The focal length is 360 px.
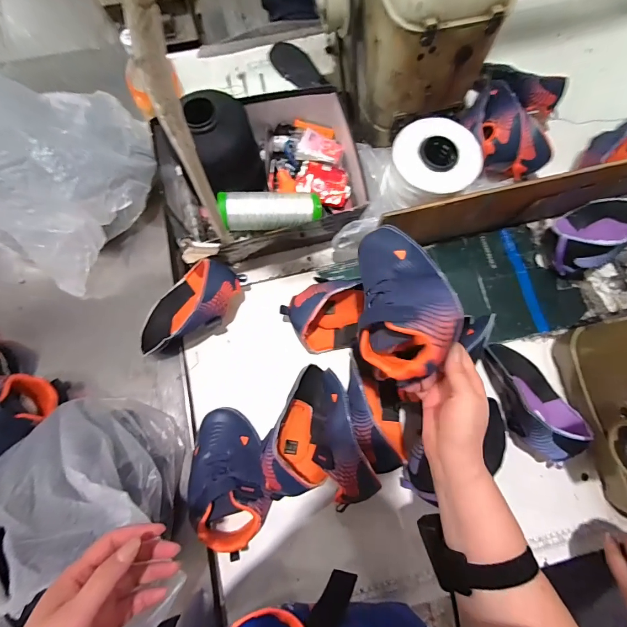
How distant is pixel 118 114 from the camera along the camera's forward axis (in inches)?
24.14

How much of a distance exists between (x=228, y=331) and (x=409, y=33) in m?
0.514

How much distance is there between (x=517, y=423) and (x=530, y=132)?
489 millimetres

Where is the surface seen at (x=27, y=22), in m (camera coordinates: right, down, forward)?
(-0.877, -0.891, 1.135)

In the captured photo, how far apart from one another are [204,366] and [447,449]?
400mm

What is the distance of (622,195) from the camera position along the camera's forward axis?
62.8 centimetres

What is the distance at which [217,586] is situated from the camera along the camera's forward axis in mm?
512

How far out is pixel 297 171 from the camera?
65.5 cm

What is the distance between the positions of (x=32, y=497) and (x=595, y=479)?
2.598 ft

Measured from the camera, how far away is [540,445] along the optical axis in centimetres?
49.6

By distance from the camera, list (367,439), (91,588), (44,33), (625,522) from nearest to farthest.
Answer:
(91,588) → (367,439) → (625,522) → (44,33)

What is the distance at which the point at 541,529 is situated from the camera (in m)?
0.529

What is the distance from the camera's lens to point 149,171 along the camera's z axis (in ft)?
2.029

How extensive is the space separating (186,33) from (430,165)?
5.574ft

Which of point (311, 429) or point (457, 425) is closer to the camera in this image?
point (457, 425)

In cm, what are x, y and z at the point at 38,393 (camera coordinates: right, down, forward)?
(-41.0, 12.0, 54.3)

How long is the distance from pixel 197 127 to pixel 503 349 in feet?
1.948

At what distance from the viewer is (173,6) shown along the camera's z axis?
1.564m

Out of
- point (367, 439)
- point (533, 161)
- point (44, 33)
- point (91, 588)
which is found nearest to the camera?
point (91, 588)

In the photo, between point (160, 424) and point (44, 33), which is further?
point (44, 33)

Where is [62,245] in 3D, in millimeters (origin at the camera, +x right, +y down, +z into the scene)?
(-378, -101, 549)

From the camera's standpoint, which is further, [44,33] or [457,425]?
[44,33]

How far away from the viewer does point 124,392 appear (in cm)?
58.0
